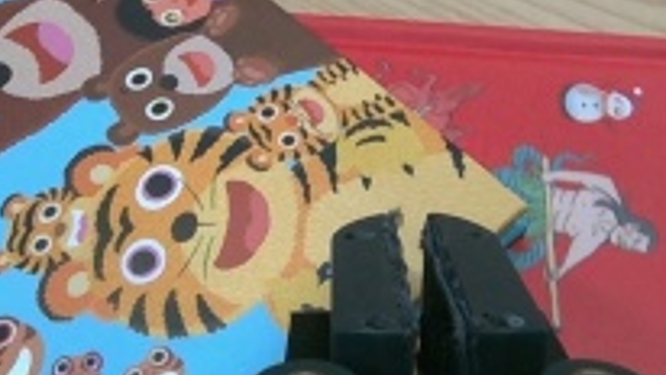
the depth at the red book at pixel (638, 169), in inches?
5.2 inches
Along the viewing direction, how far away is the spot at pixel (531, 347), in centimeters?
7.1 centimeters
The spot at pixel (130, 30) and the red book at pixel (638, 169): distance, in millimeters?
110 millimeters
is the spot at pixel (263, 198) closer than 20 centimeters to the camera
Yep
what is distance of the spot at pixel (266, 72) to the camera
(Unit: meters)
0.139 meters
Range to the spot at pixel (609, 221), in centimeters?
12.7 centimeters
